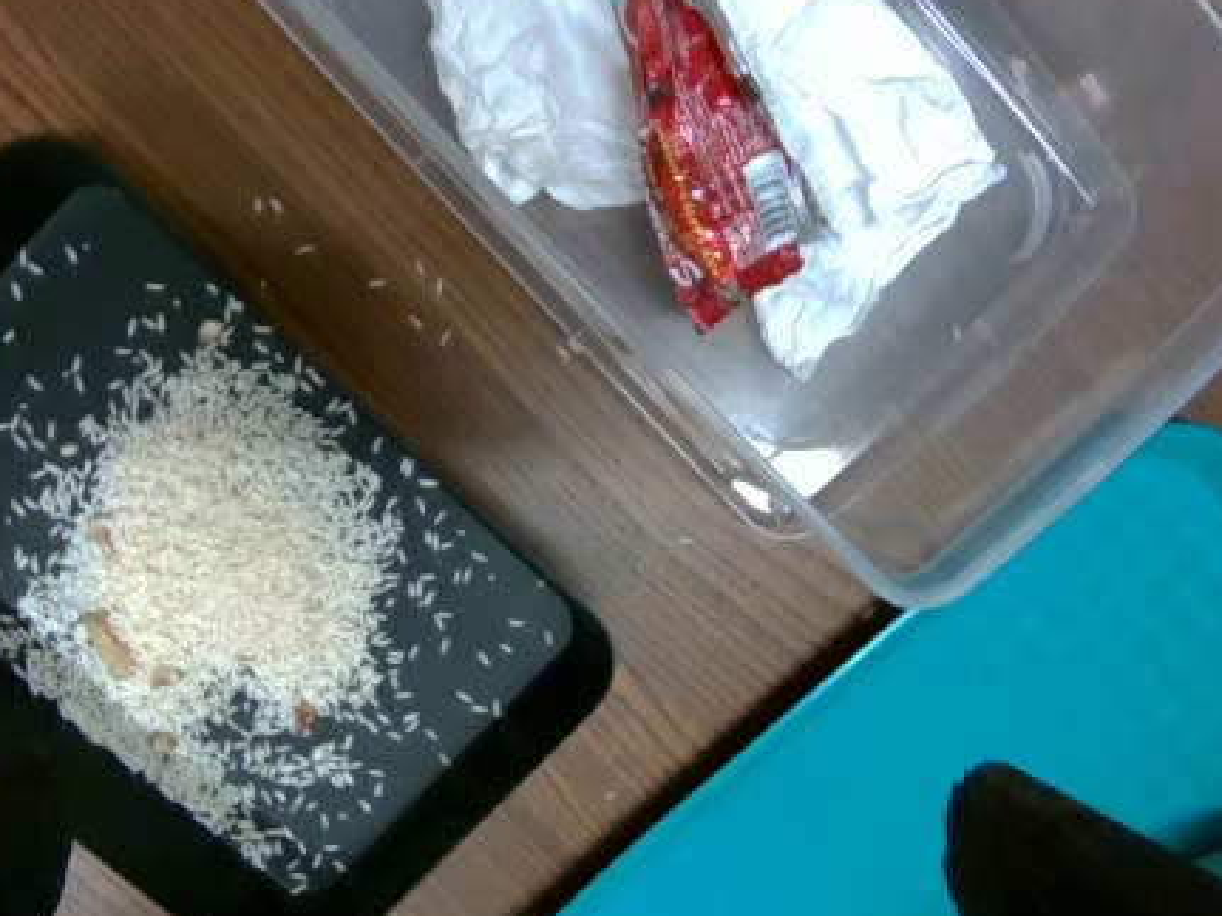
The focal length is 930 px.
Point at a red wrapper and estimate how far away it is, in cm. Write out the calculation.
Position in the image: (727, 202)
Edge pixels: (646, 149), (762, 112)
Apparent size = √((762 − 646)² + (149 − 112)²) = 122 px
Actual size ≈ 4.1 cm
Depth = focal length × actual size ÷ apparent size = 930 × 4.1 ÷ 122 = 31.3 cm
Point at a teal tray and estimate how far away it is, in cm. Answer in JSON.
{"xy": [1175, 665], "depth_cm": 38.3}
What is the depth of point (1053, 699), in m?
0.383
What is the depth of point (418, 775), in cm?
37.0
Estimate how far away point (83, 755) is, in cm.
35.8
